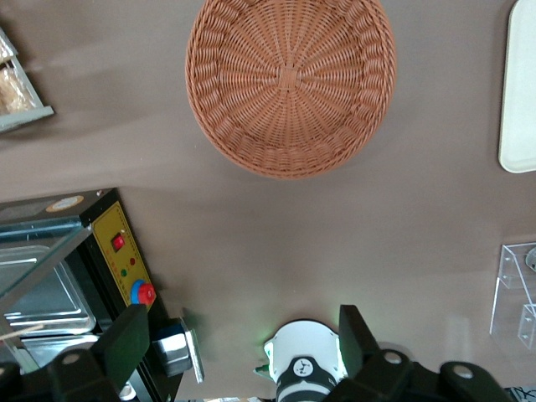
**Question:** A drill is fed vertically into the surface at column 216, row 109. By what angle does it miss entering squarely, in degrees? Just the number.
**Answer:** 53

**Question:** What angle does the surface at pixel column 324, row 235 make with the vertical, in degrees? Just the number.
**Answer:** 90

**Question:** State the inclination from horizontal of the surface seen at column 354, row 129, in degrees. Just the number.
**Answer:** 58

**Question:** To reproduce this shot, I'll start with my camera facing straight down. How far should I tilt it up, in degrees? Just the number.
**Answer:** 26

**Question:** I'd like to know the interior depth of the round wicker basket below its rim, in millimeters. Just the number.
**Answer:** 46

